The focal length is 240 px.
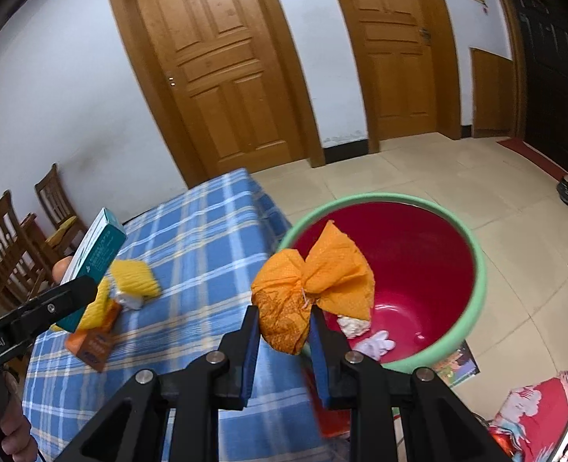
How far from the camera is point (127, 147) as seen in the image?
1.32 m

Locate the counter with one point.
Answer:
(212, 231)

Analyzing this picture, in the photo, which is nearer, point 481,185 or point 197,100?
point 481,185

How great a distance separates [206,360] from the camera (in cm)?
7.1

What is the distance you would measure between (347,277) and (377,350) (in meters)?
0.34

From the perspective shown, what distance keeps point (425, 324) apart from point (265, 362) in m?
0.34

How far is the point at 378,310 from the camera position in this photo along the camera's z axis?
426 millimetres

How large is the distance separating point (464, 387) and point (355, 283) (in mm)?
723

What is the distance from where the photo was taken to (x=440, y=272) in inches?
11.35

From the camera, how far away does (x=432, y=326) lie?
334mm

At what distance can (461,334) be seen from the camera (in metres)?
0.14

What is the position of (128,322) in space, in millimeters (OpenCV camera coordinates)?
(-193, 108, 234)

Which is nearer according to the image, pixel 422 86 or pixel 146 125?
pixel 146 125

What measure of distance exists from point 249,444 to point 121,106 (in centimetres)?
174.9

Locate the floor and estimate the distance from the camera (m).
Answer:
[437,184], 1.182 m

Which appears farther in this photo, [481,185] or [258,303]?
[481,185]

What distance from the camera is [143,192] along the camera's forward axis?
154.3 cm

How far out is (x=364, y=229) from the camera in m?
0.34

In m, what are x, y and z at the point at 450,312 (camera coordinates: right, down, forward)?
(0.228, 0.106, 0.254)
